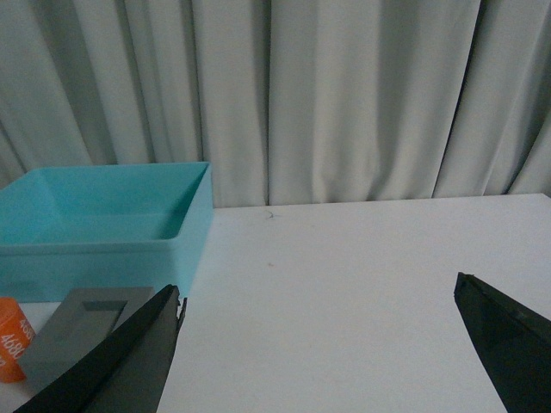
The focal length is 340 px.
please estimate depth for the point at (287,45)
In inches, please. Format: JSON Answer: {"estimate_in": 19.5}
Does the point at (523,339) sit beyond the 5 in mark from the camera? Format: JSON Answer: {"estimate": false}
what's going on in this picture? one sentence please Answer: a white surface in front of pale grey curtains holds an open teal bin, a dark grey block with a recess and an orange item with white lettering, with two dark gripper fingers poking in at the sides.
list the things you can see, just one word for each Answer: bin, block, orange-item, surface, curtains, gripper
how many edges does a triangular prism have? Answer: nine edges
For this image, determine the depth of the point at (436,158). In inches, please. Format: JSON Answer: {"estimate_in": 24.3}
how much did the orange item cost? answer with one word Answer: unknown
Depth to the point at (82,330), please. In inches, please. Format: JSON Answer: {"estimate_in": 13.1}
